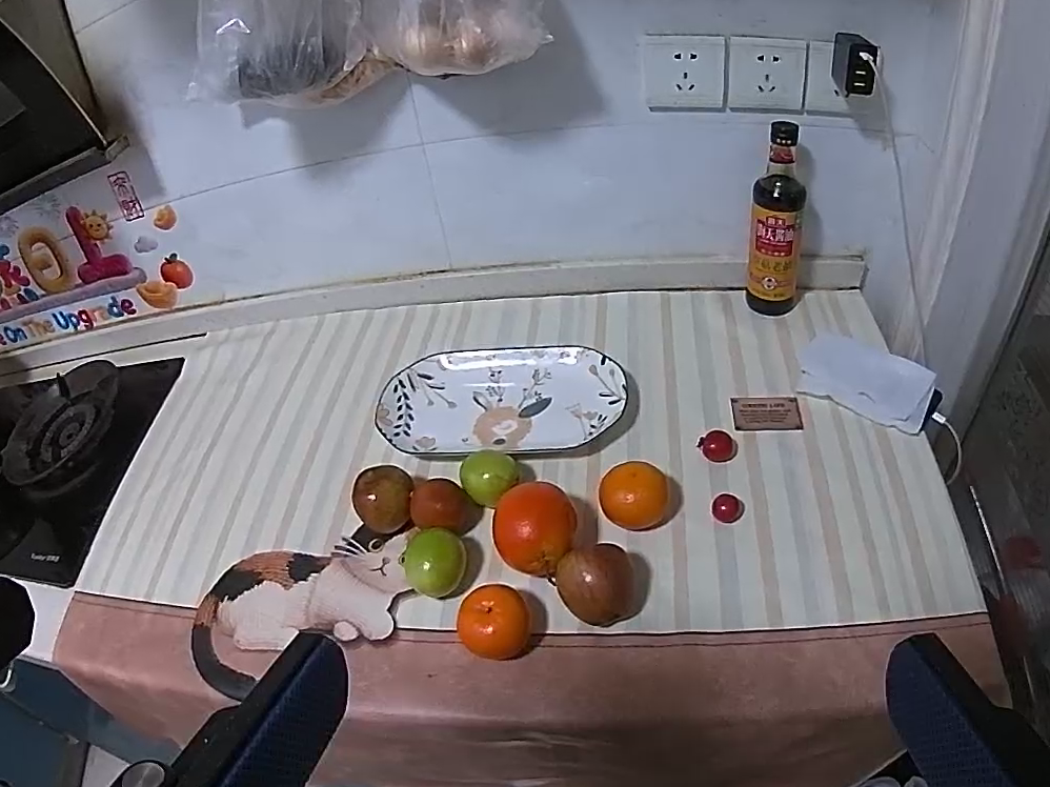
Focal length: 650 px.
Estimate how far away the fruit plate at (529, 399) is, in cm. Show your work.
Actual size ≈ 27.9 cm
Edges: (377, 406), (627, 395)
Size in the image = √((627 − 377)² + (406 − 395)²) = 250 px
Depth = focal length × actual size / size in the image = 650 × 27.9 / 250 = 72.5 cm
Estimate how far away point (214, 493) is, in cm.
65.1
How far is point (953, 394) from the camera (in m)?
0.782
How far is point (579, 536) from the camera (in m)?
0.598
